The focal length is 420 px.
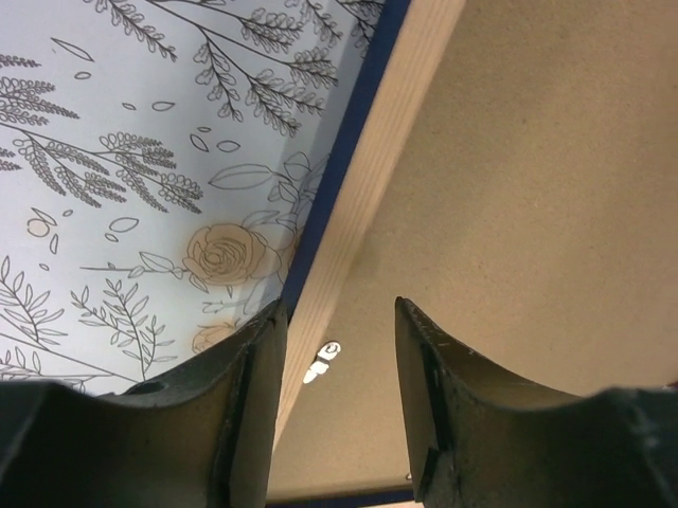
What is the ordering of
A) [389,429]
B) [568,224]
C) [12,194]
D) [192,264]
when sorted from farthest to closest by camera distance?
[389,429] → [568,224] → [192,264] → [12,194]

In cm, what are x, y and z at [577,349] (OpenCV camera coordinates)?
(13.9, 5.7, 24.6)

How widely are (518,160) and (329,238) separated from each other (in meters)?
0.082

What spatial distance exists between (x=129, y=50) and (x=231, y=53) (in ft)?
0.087

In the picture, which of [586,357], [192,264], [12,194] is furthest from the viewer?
[586,357]

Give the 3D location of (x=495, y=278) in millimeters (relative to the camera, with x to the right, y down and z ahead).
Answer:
(70, 11, 193)

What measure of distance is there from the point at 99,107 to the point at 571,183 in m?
0.176

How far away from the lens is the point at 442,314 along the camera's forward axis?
0.194m

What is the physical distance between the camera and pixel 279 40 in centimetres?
12.0

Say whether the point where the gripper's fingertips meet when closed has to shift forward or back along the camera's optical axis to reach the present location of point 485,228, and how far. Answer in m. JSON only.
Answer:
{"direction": "forward", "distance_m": 0.026}

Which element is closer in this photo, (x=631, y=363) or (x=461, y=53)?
(x=461, y=53)

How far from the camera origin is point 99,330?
0.149 meters

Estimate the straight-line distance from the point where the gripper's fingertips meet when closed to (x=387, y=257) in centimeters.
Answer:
3.1

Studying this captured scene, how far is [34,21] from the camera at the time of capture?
101mm

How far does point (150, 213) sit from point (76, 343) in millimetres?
59

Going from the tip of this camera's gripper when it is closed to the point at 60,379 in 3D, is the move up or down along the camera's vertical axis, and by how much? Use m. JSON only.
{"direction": "down", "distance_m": 0.027}

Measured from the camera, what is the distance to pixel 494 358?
0.225 metres

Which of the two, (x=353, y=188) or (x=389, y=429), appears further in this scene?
(x=389, y=429)

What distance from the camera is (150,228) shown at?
0.447 feet

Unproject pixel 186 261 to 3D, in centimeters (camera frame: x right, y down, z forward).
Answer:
(-5.6, 0.2, 14.6)

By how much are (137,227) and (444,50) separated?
0.372ft

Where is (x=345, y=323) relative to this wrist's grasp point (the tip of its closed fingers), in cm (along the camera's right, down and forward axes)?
(0.2, 0.9, 2.7)

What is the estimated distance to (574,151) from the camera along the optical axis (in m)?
0.167

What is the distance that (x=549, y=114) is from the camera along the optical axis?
15.6 centimetres

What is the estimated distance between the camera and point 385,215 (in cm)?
15.5

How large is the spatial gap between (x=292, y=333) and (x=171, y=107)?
9.0 centimetres

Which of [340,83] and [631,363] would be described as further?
[631,363]
